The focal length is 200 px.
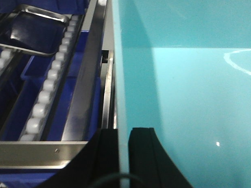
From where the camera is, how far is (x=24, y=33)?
0.60 metres

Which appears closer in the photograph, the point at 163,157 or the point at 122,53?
the point at 163,157

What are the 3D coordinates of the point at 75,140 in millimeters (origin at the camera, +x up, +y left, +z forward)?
(-77, 84, 340)

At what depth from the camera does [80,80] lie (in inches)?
16.63

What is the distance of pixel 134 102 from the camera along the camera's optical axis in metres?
0.22

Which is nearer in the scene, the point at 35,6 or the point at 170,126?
the point at 170,126

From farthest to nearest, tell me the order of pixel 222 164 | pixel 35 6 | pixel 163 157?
pixel 35 6, pixel 222 164, pixel 163 157

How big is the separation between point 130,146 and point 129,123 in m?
0.12

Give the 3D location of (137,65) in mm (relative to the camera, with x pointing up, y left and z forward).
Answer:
(33, -14, 228)

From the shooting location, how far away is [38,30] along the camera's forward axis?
0.62m

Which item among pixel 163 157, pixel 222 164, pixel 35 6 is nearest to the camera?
pixel 163 157

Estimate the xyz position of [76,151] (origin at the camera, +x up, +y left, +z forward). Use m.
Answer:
(-0.094, 0.080, 0.333)

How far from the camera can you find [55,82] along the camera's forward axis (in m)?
0.48

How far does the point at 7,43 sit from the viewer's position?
55.4cm

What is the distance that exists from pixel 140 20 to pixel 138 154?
0.17 m

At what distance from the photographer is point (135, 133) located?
0.337ft

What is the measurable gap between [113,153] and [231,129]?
0.527ft

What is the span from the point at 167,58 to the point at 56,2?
57.5cm

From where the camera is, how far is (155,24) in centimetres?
22.0

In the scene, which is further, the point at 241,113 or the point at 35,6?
the point at 35,6

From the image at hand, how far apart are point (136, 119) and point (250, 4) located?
17.1 centimetres

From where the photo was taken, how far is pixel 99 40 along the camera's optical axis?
0.55m

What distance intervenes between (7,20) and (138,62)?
591 mm
